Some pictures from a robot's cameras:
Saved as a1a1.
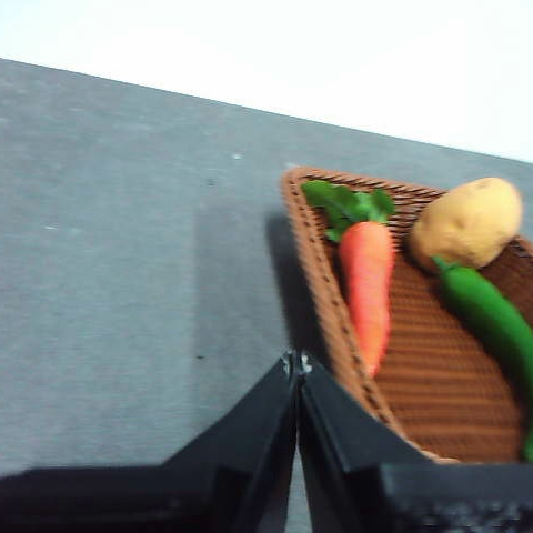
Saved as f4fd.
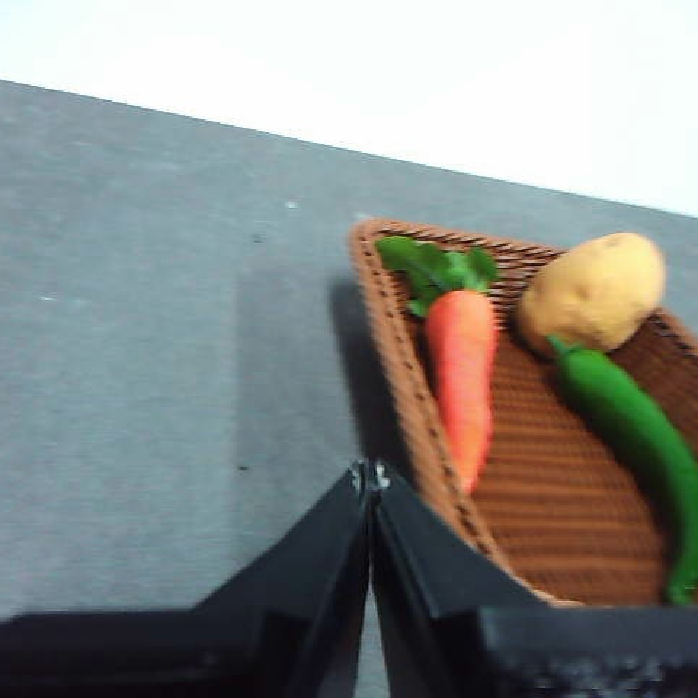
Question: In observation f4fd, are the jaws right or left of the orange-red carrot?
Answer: Left.

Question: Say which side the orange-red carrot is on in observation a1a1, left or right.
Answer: Right.

